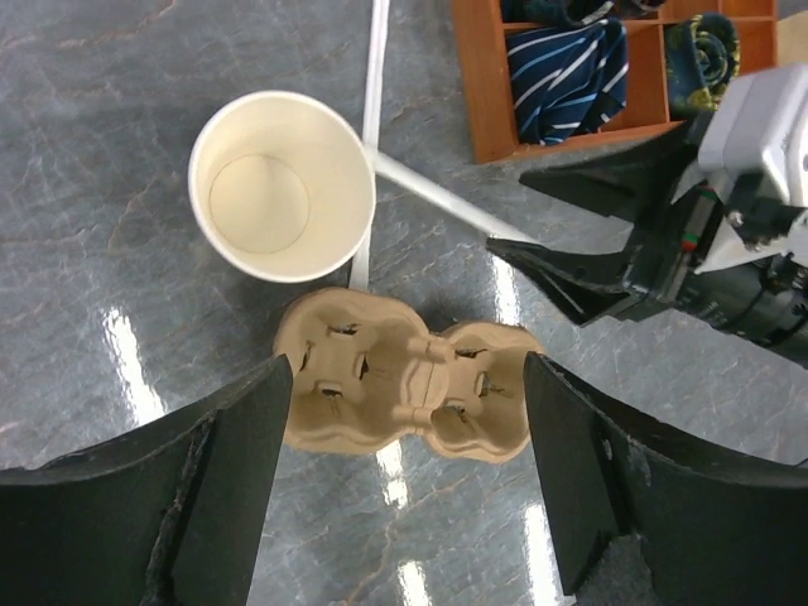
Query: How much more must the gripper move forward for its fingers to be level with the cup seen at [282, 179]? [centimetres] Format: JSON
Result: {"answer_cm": 18.4}
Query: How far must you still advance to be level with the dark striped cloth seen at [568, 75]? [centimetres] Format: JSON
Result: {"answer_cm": 26.4}
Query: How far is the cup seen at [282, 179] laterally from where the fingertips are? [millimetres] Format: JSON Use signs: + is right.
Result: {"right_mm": -81}
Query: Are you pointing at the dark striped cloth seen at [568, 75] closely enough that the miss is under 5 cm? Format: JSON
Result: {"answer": false}
